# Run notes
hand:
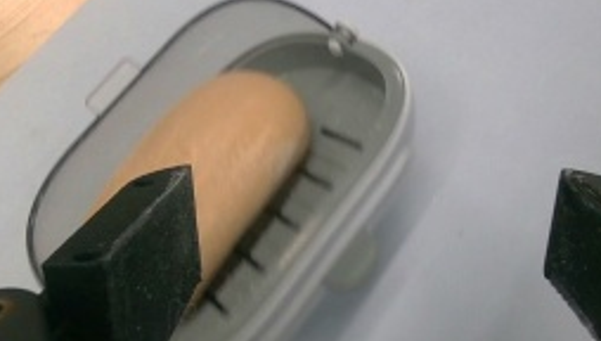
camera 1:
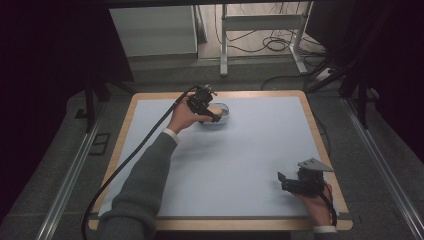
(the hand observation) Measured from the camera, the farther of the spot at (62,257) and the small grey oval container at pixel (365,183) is the small grey oval container at pixel (365,183).
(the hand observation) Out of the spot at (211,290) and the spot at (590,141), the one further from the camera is the spot at (590,141).
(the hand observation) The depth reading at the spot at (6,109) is 23.6 centimeters.
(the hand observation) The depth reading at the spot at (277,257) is 16.5 centimeters.
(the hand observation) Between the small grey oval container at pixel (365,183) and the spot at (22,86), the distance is 16.5 centimeters.
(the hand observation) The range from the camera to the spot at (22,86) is 24.0 centimeters.
